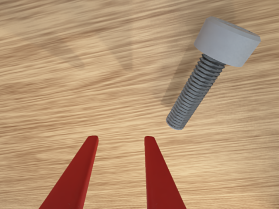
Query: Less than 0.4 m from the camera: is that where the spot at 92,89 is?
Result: Yes
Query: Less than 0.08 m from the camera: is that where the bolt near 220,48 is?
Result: No
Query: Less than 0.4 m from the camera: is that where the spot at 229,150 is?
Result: Yes
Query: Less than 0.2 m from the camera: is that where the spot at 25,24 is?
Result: Yes
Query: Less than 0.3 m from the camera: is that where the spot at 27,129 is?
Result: Yes
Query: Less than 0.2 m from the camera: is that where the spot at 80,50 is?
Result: Yes
